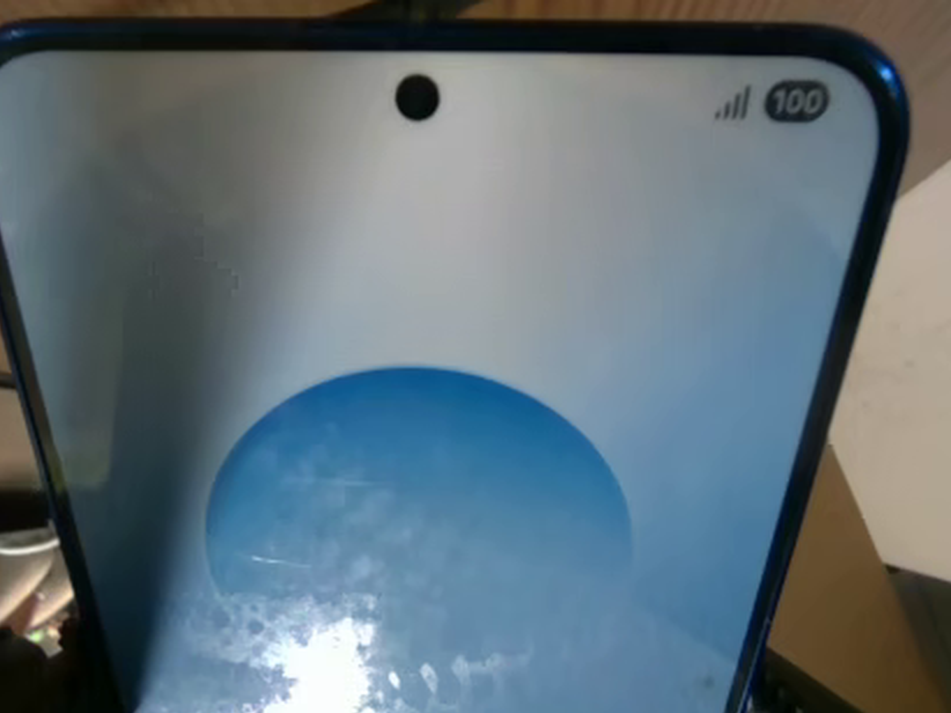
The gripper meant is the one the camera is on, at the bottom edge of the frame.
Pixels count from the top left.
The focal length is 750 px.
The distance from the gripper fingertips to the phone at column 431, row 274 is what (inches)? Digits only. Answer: 2.2
